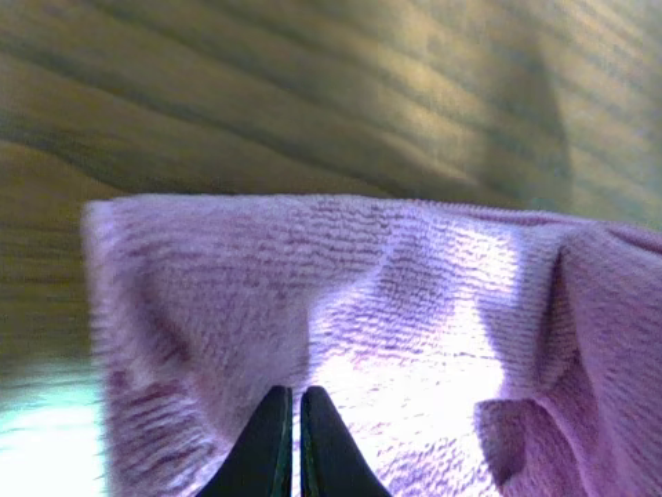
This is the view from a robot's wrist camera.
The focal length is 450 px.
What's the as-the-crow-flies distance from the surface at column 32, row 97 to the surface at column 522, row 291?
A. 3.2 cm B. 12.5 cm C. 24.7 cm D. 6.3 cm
B
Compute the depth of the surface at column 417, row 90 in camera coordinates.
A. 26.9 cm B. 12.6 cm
B
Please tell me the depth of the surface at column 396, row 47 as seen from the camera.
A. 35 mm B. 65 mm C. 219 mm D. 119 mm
D
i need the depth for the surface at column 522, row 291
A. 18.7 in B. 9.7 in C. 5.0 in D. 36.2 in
C
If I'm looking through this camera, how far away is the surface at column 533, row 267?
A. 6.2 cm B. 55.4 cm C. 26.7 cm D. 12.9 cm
D
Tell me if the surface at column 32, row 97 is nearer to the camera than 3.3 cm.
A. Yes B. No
B
